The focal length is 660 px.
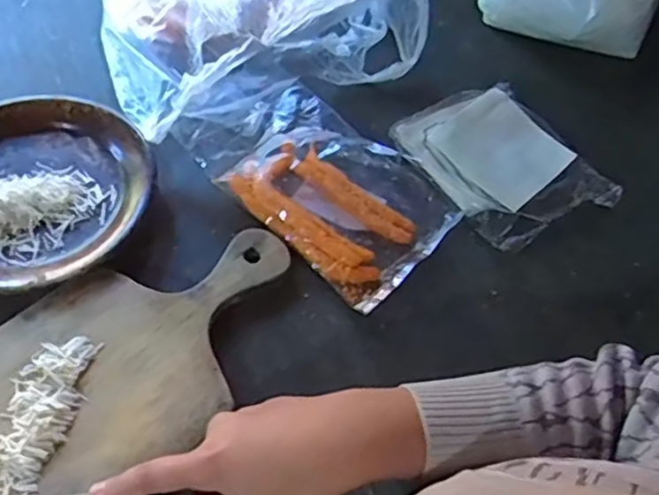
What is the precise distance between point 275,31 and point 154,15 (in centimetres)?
13.6

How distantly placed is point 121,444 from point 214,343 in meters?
0.091

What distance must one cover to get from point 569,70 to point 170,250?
44.7 cm

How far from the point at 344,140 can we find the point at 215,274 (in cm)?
17.5

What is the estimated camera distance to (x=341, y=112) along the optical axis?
609 mm

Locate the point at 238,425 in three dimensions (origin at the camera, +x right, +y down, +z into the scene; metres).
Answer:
(-0.051, 0.100, 0.371)

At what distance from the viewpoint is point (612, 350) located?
42.4 centimetres

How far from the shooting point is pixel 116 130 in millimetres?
562

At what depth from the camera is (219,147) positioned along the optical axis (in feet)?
1.837

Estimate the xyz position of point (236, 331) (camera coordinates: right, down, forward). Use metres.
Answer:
(-0.068, 0.062, 0.485)

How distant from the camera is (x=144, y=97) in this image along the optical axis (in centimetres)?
59.7

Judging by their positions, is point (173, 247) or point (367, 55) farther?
point (367, 55)

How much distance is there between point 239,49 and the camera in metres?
0.542

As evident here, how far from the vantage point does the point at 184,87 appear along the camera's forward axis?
1.732 ft

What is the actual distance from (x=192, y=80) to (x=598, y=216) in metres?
0.363

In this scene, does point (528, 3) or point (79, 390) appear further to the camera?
point (528, 3)

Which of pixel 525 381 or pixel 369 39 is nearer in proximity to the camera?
pixel 525 381

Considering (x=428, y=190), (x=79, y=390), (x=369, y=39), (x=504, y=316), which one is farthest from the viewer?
(x=369, y=39)

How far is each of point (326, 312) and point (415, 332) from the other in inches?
2.72

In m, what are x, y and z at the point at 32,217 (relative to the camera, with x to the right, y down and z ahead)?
(-0.231, -0.024, 0.514)

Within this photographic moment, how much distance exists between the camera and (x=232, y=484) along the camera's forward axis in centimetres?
35.5

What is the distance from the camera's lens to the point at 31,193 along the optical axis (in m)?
0.517

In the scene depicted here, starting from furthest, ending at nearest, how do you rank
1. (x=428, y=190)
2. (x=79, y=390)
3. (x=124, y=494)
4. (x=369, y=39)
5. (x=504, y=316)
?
1. (x=369, y=39)
2. (x=428, y=190)
3. (x=504, y=316)
4. (x=79, y=390)
5. (x=124, y=494)
